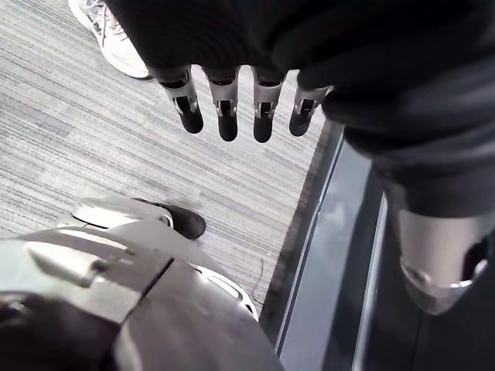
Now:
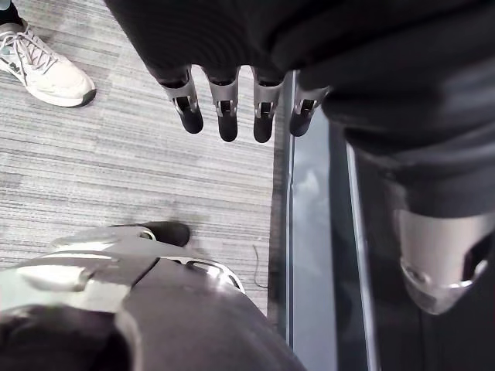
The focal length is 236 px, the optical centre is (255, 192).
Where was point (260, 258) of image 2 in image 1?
[264, 273]
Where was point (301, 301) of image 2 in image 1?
[295, 330]
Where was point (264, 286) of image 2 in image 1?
[260, 302]
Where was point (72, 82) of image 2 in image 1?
hidden
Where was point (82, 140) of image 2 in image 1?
[135, 111]
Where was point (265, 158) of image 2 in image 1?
[297, 177]
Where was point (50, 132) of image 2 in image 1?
[109, 95]
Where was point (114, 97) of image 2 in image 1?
hidden
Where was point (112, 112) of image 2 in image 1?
hidden
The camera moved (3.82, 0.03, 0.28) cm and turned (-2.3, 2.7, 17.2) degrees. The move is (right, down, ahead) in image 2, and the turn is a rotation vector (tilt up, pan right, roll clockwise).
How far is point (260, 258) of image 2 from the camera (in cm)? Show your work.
Match in image 1: (264, 273)
Lens distortion: small
Without the rotation = (264, 273) rotated by (2.3, -2.7, -17.2) degrees = (275, 258)
Disparity in x = 275 - 260 = 15 px
Pixels from centre = 275 - 255 = 20 px
Depth = (focal length · move right - pixels from centre · move ahead) / disparity = (236 · 3.82 - 20 · 0.28) / 15 = (901.52 - 5.6) / 15 = 895.92 / 15 = 59.7 cm
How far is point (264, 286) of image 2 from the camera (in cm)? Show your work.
Match in image 1: (260, 302)
Lens distortion: small
Without the rotation = (260, 302) rotated by (2.3, -2.7, -17.2) degrees = (279, 286)
Disparity in x = 279 - 264 = 15 px
Pixels from centre = 279 - 255 = 24 px
Depth = (focal length · move right - pixels from centre · move ahead) / disparity = (236 · 3.82 - 24 · 0.28) / 15 = (901.52 - 6.72) / 15 = 894.8 / 15 = 59.7 cm
